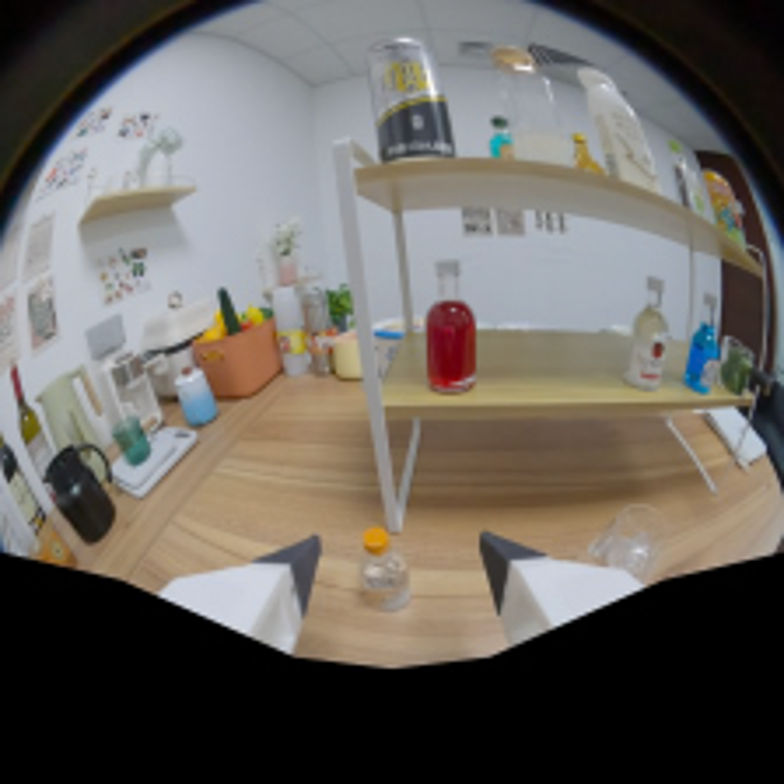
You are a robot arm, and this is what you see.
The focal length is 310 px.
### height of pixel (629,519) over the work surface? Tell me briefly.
Its height is 6.2 centimeters.

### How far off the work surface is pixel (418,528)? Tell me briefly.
It's 0.0 centimeters up.

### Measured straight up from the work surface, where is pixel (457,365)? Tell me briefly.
It's 18.3 centimeters up.

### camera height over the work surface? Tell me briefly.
It's 27.1 centimeters up.

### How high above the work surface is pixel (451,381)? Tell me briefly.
Its height is 17.1 centimeters.

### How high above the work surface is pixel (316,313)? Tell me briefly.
Its height is 15.0 centimeters.

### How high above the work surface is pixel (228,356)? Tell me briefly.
It's 11.0 centimeters up.

